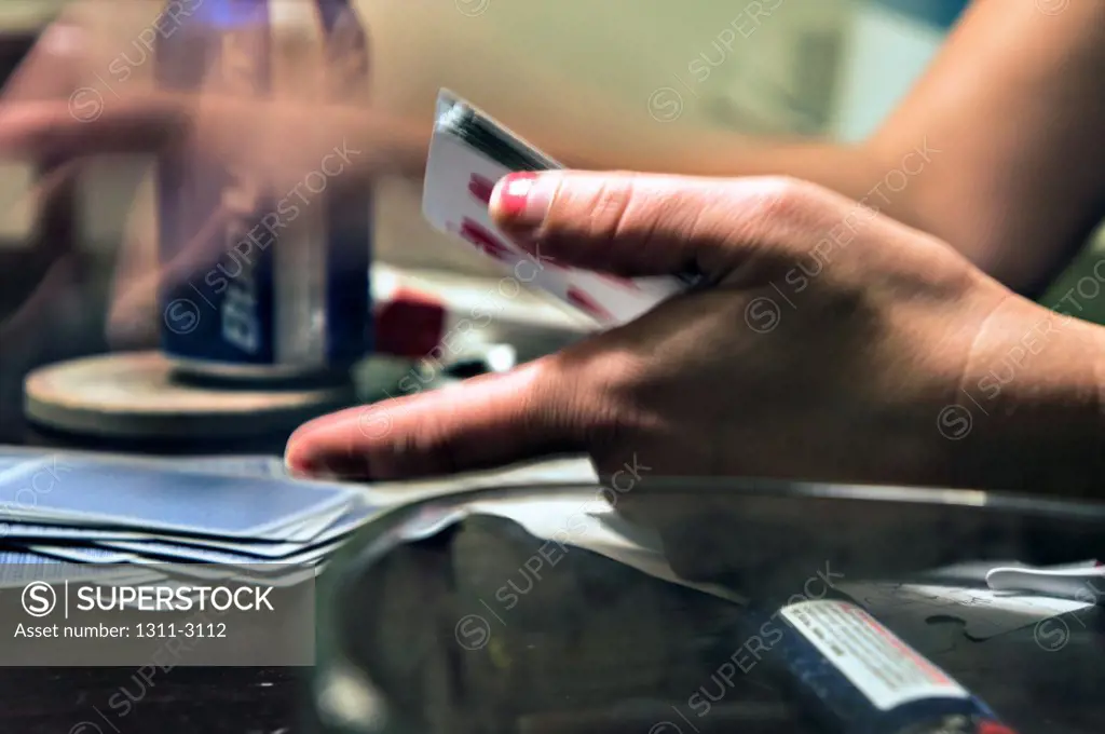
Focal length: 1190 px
Between the round coaster near (163, 402) and the playing card near (471, 222), how far is it? [mm] Reply in plain English. -> Close to 107 mm.
What is the maximum extent of the round coaster near (163, 402)? [mm] Reply in plain English. -> About 94 mm, I think.
How far back from the lens is the round coaster near (163, 402)? [mm] Reply in plain English. -> Approximately 337 mm.
